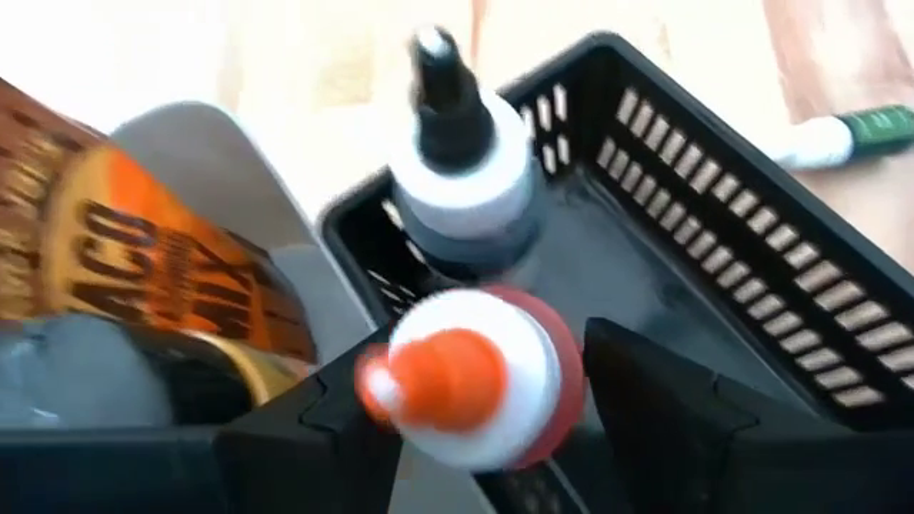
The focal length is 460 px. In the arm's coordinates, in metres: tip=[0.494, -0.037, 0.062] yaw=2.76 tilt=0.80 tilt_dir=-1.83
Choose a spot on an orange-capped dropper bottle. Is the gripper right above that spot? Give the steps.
Orange-capped dropper bottle: pixel (471, 383)
Where the gripper would land: (511, 387)
Error right in the picture ≈ -0.002 m
Error up in the picture ≈ -0.018 m
Picture right, in the arm's axes = (cos(yaw), sin(yaw)) = (cos(2.76), sin(2.76)) = (-0.928, 0.372)
Picture up, in the arm's axes = (-sin(yaw), cos(yaw)) = (-0.372, -0.928)
Move = error right × picture right + error up × picture up = -0.002 × (-0.928, 0.372) + (-0.018) × (-0.372, -0.928) = (0.009, 0.016) m
Goal = tip + move = (0.494, -0.037) + (0.009, 0.016) = (0.503, -0.021) m
Length of the move = √(0.009² + 0.016²) = 0.018 m
Lined up (within 0.02 m)? 0.018 < 0.02, so yes
